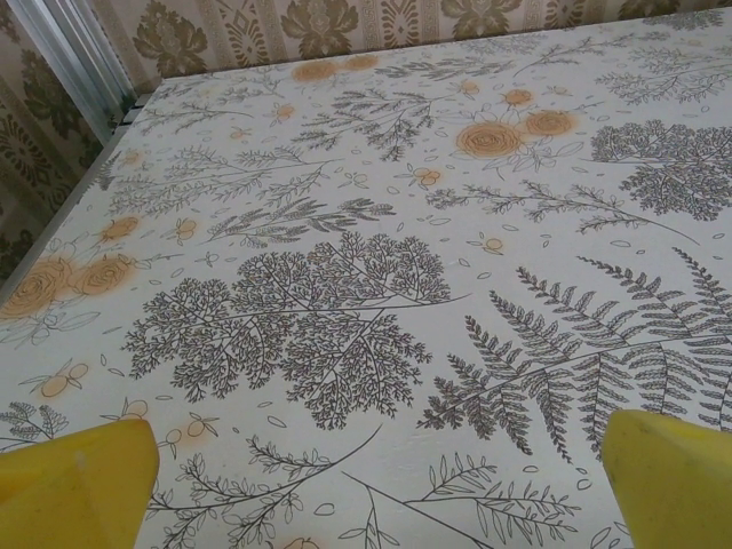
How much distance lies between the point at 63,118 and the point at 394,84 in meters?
0.300

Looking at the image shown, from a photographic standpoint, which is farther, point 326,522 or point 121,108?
point 121,108

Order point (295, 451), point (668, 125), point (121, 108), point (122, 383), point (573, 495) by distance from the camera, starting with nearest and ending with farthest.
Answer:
point (573, 495), point (295, 451), point (122, 383), point (668, 125), point (121, 108)

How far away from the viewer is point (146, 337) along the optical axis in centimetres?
21.4

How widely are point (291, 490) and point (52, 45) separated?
433 millimetres

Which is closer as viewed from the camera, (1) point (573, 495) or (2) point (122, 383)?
(1) point (573, 495)

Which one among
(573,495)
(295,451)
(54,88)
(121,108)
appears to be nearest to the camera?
(573,495)

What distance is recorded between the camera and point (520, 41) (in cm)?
36.9

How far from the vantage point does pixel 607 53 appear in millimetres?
337

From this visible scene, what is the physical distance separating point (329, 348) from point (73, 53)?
1.291ft

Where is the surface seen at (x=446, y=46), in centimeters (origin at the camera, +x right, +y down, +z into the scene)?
(6.6, -19.8, 38.2)

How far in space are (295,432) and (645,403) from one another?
0.131 meters

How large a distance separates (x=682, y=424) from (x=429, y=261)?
15.0 centimetres

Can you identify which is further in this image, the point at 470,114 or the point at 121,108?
the point at 121,108

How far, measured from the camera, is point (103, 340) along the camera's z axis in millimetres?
216

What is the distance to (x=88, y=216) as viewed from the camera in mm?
287

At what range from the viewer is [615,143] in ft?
0.865

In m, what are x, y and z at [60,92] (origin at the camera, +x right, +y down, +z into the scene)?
(-0.280, -0.165, 0.398)

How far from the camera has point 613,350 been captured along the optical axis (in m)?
0.177

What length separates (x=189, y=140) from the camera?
335mm

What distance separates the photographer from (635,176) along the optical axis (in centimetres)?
24.2

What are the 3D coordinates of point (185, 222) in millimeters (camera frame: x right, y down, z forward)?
(-111, -32, 269)

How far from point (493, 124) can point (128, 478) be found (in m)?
0.281
